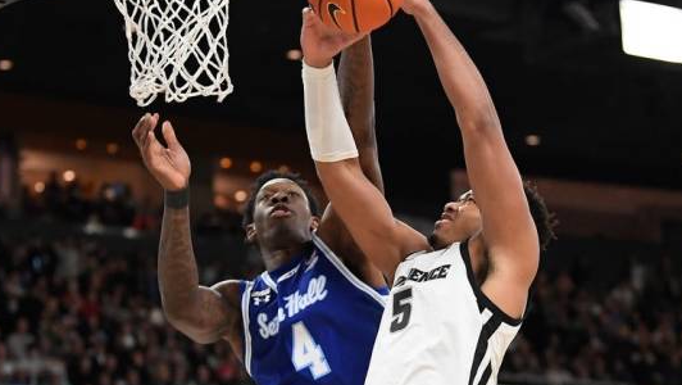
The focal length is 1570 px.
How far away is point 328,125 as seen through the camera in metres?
4.98

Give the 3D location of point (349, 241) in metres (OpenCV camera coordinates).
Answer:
(0.03, 0.17, 5.48)

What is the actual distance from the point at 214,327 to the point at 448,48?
1627 millimetres

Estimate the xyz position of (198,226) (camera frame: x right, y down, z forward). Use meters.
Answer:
(-2.41, 0.57, 26.38)

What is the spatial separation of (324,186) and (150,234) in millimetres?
20960

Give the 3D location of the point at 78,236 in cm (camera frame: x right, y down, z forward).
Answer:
(-414, 70, 2467)

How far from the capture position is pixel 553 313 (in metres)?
25.7

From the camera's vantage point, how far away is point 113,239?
2498 centimetres

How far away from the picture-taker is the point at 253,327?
559cm

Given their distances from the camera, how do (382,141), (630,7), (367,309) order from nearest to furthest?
(367,309)
(630,7)
(382,141)

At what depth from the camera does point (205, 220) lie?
1044 inches

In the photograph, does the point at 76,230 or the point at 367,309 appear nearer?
the point at 367,309

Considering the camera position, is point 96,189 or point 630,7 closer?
point 630,7

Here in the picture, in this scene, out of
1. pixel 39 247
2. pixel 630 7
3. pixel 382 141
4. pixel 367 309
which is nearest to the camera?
pixel 367 309

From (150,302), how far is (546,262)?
10110 millimetres

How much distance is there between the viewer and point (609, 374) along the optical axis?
2399 centimetres

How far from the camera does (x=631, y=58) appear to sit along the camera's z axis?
1986cm

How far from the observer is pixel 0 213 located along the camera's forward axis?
24472 millimetres

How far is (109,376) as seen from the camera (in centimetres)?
1819

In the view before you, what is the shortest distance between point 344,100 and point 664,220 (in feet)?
94.3

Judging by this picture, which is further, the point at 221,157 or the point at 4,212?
the point at 221,157

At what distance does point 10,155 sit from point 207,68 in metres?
21.4

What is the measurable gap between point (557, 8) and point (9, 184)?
1232 centimetres
